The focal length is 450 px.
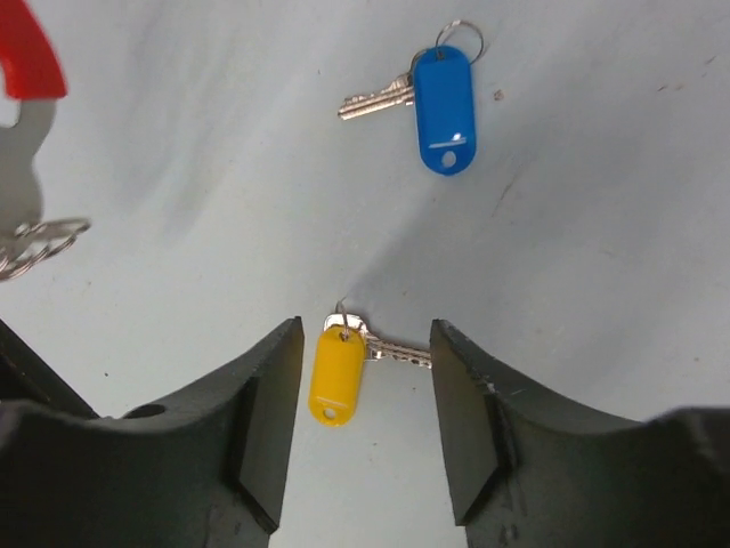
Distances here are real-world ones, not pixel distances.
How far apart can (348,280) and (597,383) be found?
0.11 meters

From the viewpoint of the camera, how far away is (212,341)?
8.58 inches

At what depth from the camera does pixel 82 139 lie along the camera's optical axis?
0.718ft

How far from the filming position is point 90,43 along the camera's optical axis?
0.690 feet

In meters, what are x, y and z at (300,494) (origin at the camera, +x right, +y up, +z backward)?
(-0.034, -0.108, -0.219)

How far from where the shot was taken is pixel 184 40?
0.20 m

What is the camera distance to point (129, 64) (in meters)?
0.21

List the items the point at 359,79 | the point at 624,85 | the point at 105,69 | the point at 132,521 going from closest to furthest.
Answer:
the point at 132,521, the point at 624,85, the point at 359,79, the point at 105,69

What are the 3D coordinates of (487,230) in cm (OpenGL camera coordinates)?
(4.7, 1.9, -18.0)

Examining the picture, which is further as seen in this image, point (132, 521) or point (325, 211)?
point (325, 211)

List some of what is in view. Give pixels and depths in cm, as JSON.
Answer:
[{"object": "yellow-headed silver key", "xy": [335, 378], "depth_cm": 19.6}, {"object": "pale table", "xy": [593, 228], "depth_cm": 17.1}]

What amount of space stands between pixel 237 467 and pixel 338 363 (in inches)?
4.70

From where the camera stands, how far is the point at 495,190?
177 millimetres

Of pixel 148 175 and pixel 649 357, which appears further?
pixel 148 175

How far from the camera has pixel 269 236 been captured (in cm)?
20.3

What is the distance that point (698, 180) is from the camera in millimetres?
160

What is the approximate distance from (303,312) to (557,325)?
0.356 ft
